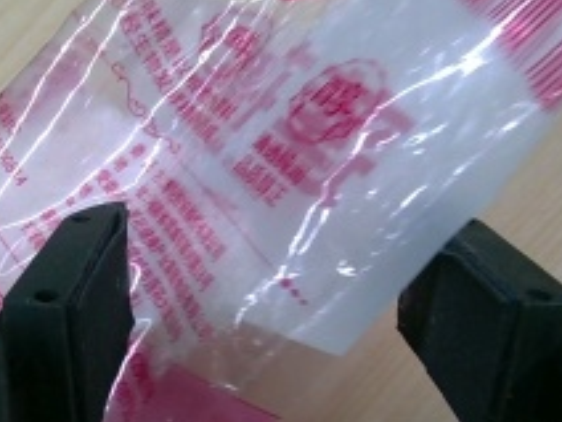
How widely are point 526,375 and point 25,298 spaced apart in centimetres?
6.3

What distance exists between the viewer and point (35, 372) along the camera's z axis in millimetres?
70

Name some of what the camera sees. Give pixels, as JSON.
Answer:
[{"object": "bag", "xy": [306, 181]}]

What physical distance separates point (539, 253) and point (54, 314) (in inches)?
5.31

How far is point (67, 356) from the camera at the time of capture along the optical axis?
0.07m

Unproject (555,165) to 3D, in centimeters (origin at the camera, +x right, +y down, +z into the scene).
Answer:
(7.9, -1.3, 17.5)

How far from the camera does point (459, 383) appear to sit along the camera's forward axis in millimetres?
82

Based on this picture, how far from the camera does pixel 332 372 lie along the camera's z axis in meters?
0.15

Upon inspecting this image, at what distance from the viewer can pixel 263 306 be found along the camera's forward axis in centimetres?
8.6

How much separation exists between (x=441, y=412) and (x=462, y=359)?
0.233 ft

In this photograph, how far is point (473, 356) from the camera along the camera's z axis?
79mm

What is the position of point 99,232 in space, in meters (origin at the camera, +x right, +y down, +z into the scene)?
(-0.028, 0.003, 0.087)

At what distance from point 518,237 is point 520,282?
9.5 centimetres

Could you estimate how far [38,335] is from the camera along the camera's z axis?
7.0 cm

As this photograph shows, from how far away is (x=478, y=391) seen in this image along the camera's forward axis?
0.08 metres
